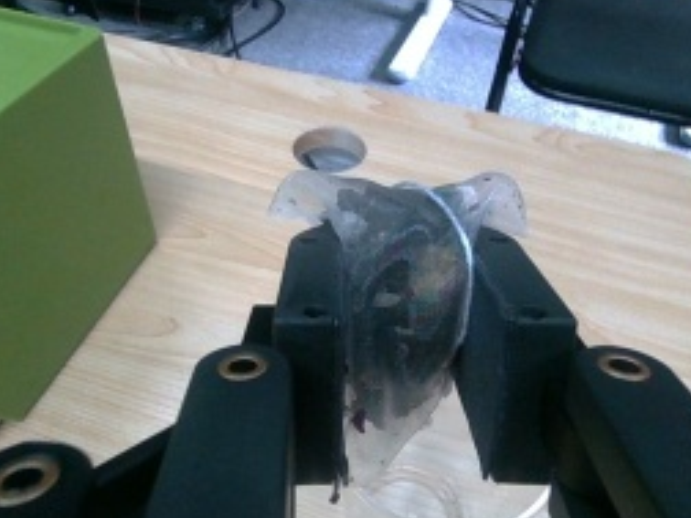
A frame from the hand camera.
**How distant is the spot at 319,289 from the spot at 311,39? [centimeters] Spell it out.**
one hundred seventy-eight centimetres

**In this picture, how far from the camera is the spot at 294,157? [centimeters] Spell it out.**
forty centimetres

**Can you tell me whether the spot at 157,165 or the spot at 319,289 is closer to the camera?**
the spot at 319,289

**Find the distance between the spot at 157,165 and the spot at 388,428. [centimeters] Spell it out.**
thirty-three centimetres

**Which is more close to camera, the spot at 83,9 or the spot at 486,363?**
the spot at 486,363

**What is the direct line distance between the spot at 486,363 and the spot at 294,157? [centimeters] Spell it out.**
thirty-three centimetres

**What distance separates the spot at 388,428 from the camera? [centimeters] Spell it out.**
ten centimetres

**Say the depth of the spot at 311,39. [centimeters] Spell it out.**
one hundred seventy-four centimetres

